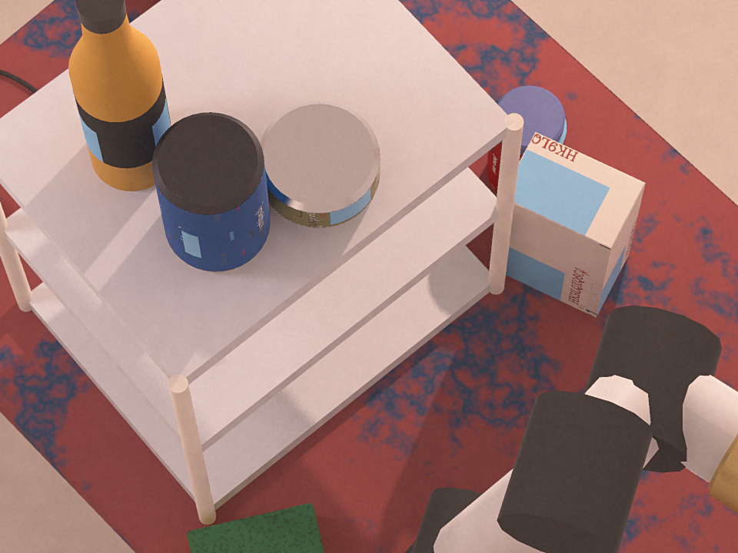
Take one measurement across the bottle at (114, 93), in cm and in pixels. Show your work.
Actual span ≈ 5.8 cm
Opposite edges: (76, 101), (163, 85)
Span in pixels = √((163 − 76)² + (101 − 85)²) = 88 px
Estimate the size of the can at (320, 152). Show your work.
Actual span ≈ 8.8 cm
Opposite edges: (313, 102), (331, 225)
Span in pixels = √((331 − 313)² + (225 − 102)²) = 124 px
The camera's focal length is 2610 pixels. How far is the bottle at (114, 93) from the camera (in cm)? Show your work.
Depth = focal length × actual span ÷ span in pixels = 2610 × 5.8 ÷ 88 = 172.0 cm
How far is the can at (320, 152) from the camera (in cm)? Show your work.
Depth = focal length × actual span ÷ span in pixels = 2610 × 8.8 ÷ 124 = 185.2 cm
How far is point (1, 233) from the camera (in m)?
1.990
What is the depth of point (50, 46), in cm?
223.4
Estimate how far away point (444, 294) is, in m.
2.130
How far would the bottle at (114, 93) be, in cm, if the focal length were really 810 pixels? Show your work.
Depth = focal length × actual span ÷ span in pixels = 810 × 5.8 ÷ 88 = 53.4 cm
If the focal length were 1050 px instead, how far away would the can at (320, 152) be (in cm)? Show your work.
Depth = focal length × actual span ÷ span in pixels = 1050 × 8.8 ÷ 124 = 74.5 cm
